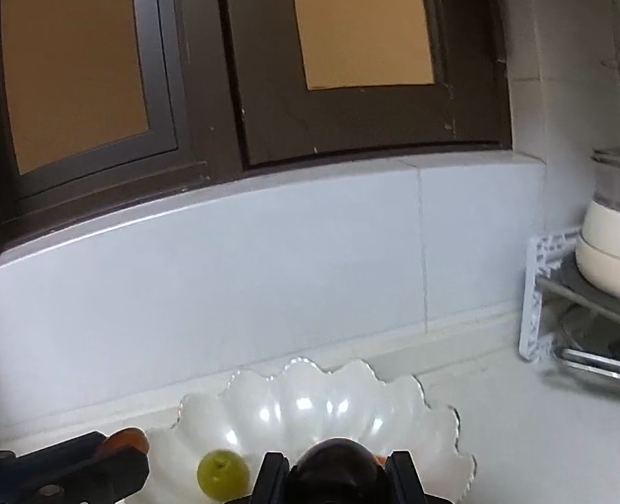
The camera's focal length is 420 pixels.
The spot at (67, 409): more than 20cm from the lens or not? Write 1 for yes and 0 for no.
1
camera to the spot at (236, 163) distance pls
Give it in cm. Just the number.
46.6
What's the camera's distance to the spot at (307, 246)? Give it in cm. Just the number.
44.0
